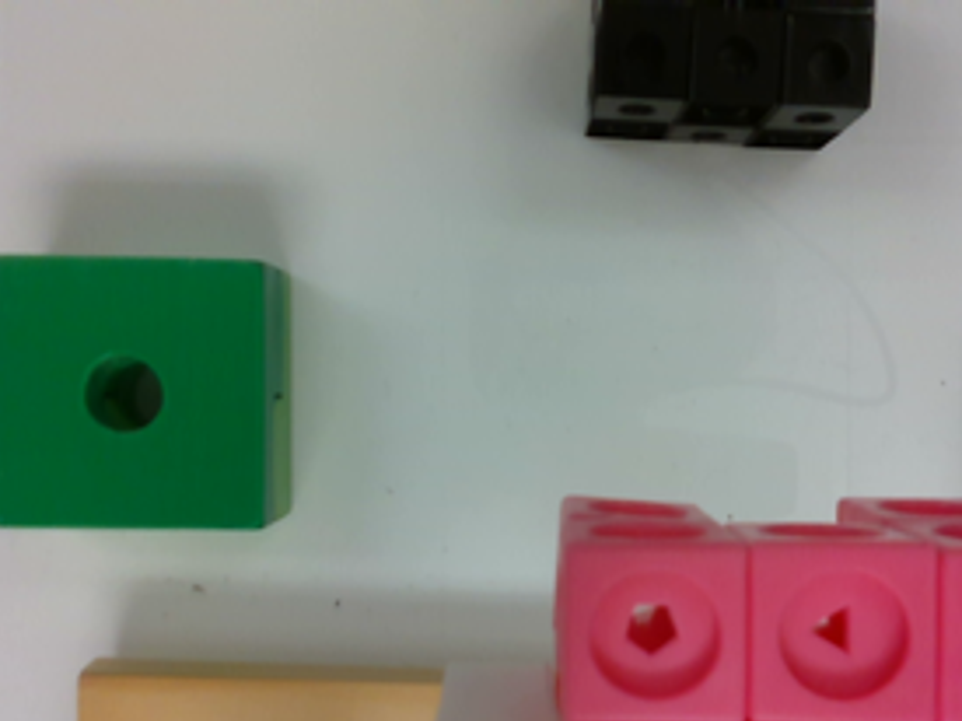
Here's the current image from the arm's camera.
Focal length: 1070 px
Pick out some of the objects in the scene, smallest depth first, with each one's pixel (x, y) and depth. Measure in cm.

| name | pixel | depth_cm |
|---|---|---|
| black cube block | [641, 47] | 21.9 |
| black cube block | [827, 64] | 22.0 |
| black cube block | [736, 54] | 22.1 |
| black cube block | [599, 127] | 24.4 |
| black cube block | [771, 138] | 24.5 |
| black cube block | [697, 134] | 24.6 |

